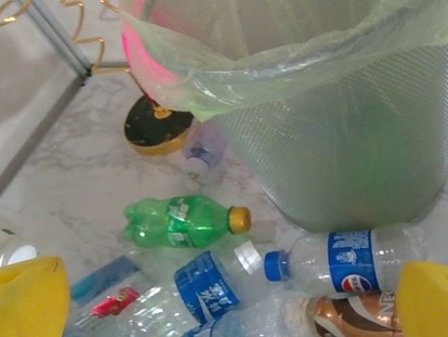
### For a person facing the camera, which one is on their left, the orange-capped green bottle @ <193, 221> or the blue-capped bottle @ <350, 262>?
The blue-capped bottle

### Which way, left or right in the image, would the orange-capped green bottle @ <193, 221> be shoved if the blue-capped bottle @ <350, 262> were pushed straight into it?
Left

